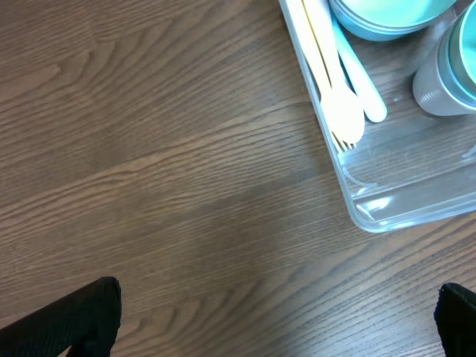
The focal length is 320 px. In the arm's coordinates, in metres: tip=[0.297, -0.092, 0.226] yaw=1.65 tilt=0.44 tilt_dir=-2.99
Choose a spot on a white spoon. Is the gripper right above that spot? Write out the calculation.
White spoon: at (342, 102)
Spot straight below the gripper: (287, 208)
Offset right in the image ~ 0.052 m
Offset up in the image ~ 0.104 m
Image right, in the arm's axes = (cos(yaw), sin(yaw)) = (cos(1.65), sin(1.65)) = (-0.079, 0.997)
Image up, in the arm's axes = (-sin(yaw), cos(yaw)) = (-0.997, -0.079)
Move = offset right * image right + offset up * image up = 0.052 * (-0.079, 0.997) + 0.104 * (-0.997, -0.079) = (-0.108, 0.044) m
Goal = tip + move = (0.297, -0.092) + (-0.108, 0.044) = (0.189, -0.048) m
Length of the move = sqrt((-0.108)**2 + 0.044**2) = 0.117 m
Lined up (within 0.02 m)? 0.117 >= 0.02, so no
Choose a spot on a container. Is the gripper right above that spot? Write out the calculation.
Container: at (432, 167)
Spot straight below the gripper: (287, 208)
Offset right in the image ~ 0.146 m
Offset up in the image ~ 0.044 m
Image right, in the arm's axes = (cos(yaw), sin(yaw)) = (cos(1.65), sin(1.65)) = (-0.079, 0.997)
Image up, in the arm's axes = (-sin(yaw), cos(yaw)) = (-0.997, -0.079)
Move = offset right * image right + offset up * image up = 0.146 * (-0.079, 0.997) + 0.044 * (-0.997, -0.079) = (-0.055, 0.142) m
Goal = tip + move = (0.297, -0.092) + (-0.055, 0.142) = (0.242, 0.050) m
Length of the move = sqrt((-0.055)**2 + 0.142**2) = 0.152 m
Lined up (within 0.02 m)? 0.152 >= 0.02, so no
